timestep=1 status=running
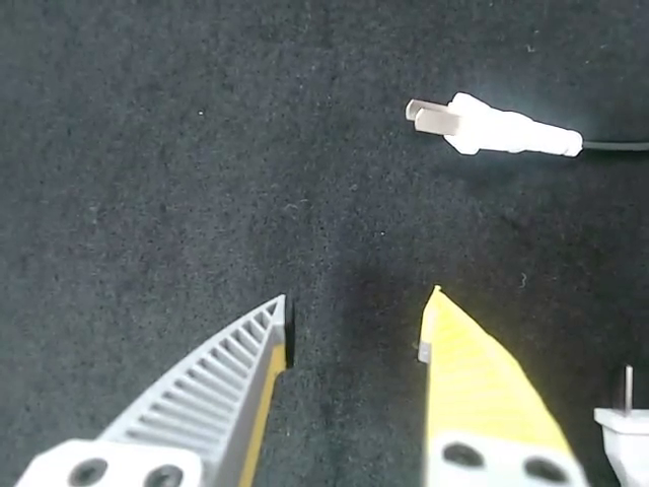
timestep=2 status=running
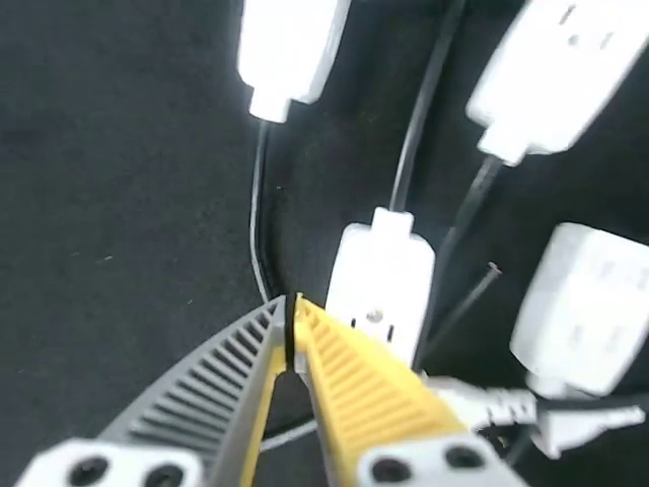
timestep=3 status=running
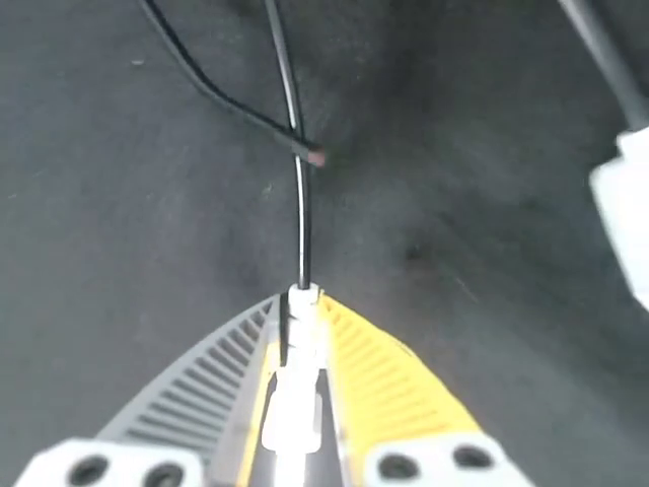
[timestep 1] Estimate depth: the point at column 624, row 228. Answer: 0.146 metres.
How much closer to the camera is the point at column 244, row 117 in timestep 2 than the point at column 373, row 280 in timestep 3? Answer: 0.025 metres.
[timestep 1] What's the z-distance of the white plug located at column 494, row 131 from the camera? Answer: 0.140 metres.
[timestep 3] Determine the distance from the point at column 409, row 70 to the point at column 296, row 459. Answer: 0.114 metres.
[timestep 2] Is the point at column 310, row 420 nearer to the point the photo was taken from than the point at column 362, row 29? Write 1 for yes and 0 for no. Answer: 0
